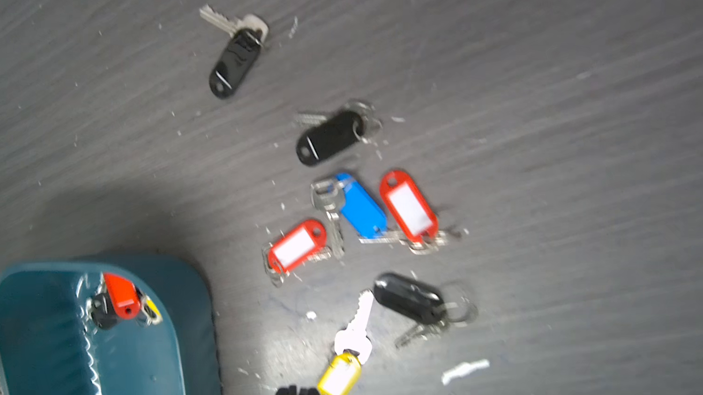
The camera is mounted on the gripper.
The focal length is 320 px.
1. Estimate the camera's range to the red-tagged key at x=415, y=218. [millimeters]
207 mm
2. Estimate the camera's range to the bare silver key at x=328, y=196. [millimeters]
223 mm
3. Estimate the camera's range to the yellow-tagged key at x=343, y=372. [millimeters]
239 mm
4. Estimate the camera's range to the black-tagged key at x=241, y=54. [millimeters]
219 mm
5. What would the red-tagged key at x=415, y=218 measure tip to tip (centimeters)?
4.9 cm
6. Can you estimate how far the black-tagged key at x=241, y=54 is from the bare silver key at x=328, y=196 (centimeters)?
11.0 cm
